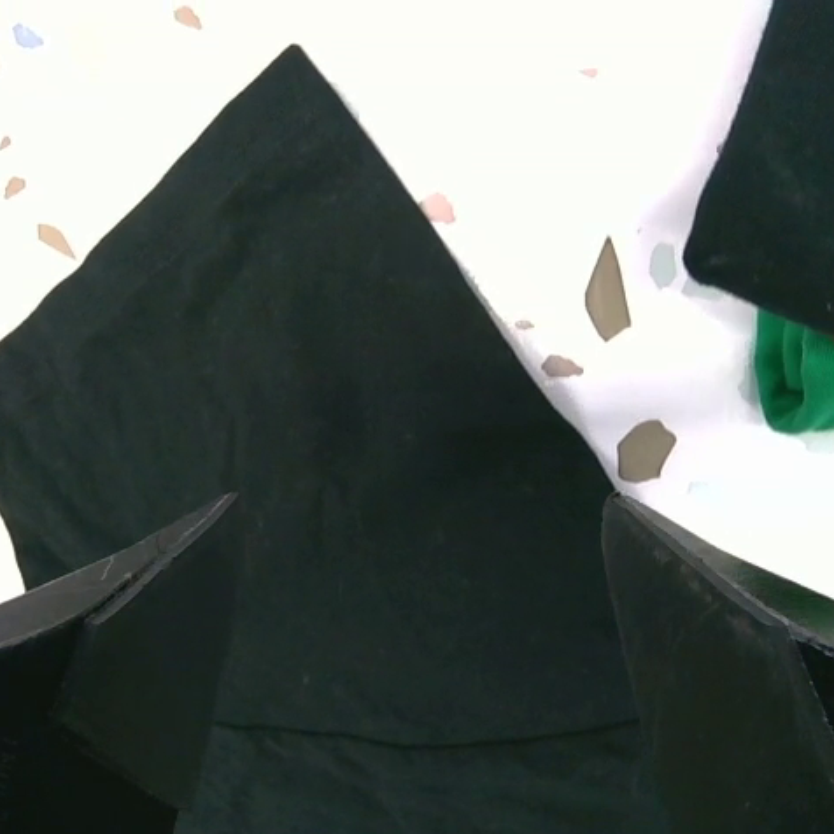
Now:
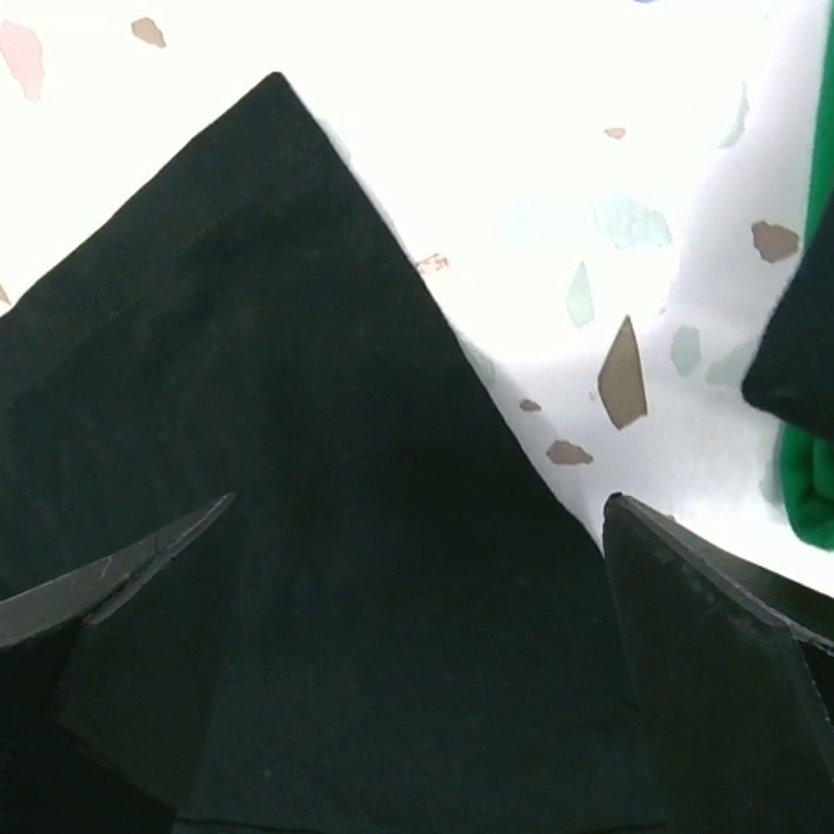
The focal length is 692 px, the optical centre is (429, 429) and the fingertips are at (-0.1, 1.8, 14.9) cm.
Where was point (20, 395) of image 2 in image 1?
[87, 341]
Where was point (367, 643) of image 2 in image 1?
[390, 554]
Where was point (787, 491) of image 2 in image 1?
[762, 390]
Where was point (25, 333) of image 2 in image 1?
[90, 286]
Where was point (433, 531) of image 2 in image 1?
[445, 445]
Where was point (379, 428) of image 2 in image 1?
[393, 352]
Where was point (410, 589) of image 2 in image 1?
[427, 500]
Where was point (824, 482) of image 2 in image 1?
[792, 376]
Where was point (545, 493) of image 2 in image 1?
[544, 405]
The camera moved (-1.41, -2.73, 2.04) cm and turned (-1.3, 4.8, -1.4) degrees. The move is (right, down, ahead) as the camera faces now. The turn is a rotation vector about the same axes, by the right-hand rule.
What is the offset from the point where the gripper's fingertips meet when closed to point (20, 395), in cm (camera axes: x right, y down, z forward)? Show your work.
In image 1: (87, 341)
Lens distortion: small
Without the rotation = (87, 341) rotated by (1.3, -4.8, 1.4) degrees = (13, 311)
Disparity in y = 311 - 395 = -84 px
Pixels from centre = 311 - 429 = -118 px
Depth = (focal length * move down - pixels from centre * move ahead) / disparity = (692 * (-2.73) - (-118) * 2.04) / (-84) = (-1889.16 - (-240.72)) / (-84) = -1648.44 / (-84) = 19.6 cm
Right of the camera = (x - centre x) * depth / focal length = (20 - 429) * 19.6 / 692 = -11.6 cm
Down from the camera = (y - centre y) * depth / focal length = (395 - 429) * 19.6 / 692 = -1.0 cm
From the fingertips = (right, down, depth) - fingertips = (-11.6, -1.0, 19.6) - (-0.1, 1.8, 14.9) = (-11.5, -2.8, 4.7) cm
If I closed now, would that point be between the fingertips? no
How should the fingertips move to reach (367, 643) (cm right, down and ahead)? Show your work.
In image 1: (390, 554)
Lens distortion: small
Without the rotation = (390, 554) rotated by (1.3, -4.8, 1.4) degrees = (329, 537)
Disparity in y = 537 - 643 = -106 px
Pixels from centre = 537 - 429 = 108 px
Depth = (focal length * move down - pixels from centre * move ahead) / disparity = (692 * (-2.73) - 108 * 2.04) / (-106) = (-1889.16 - 220.32) / (-106) = -2109.48 / (-106) = 19.9 cm
Right of the camera = (x - centre x) * depth / focal length = (367 - 429) * 19.9 / 692 = -1.8 cm
Down from the camera = (y - centre y) * depth / focal length = (643 - 429) * 19.9 / 692 = 6.2 cm
From the fingertips = (right, down, depth) - fingertips = (-1.8, 6.2, 19.9) - (-0.1, 1.8, 14.9) = (-1.7, 4.4, 5.0) cm
If I closed now, would that point be between the fingertips? no
